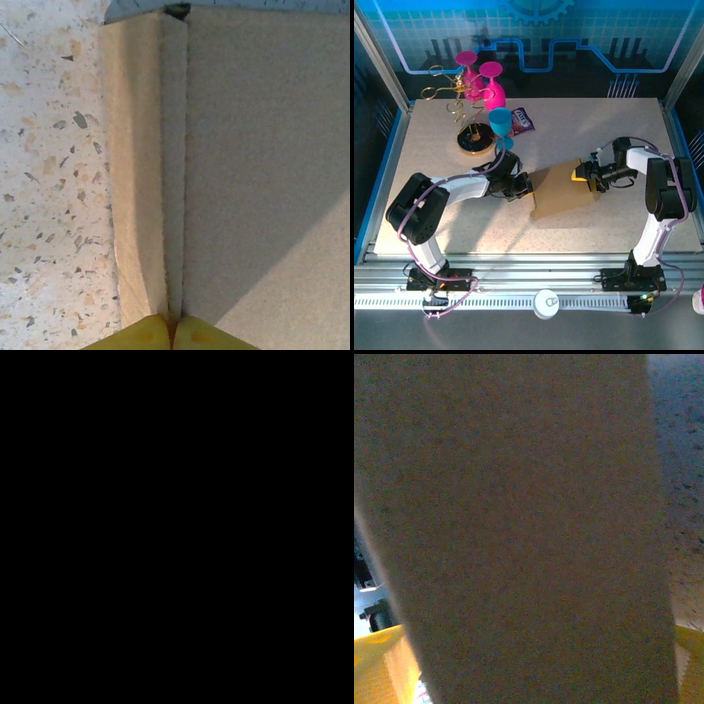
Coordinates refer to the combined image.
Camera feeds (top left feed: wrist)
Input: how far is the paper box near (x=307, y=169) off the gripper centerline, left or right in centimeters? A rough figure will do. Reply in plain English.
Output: About 3 cm to the right.
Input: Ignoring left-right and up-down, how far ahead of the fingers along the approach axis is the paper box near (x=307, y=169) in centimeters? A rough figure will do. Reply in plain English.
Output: 2 cm in the pointing direction.
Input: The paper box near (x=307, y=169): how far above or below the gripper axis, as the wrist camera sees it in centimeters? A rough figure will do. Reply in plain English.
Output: 4 cm up in the wrist view.
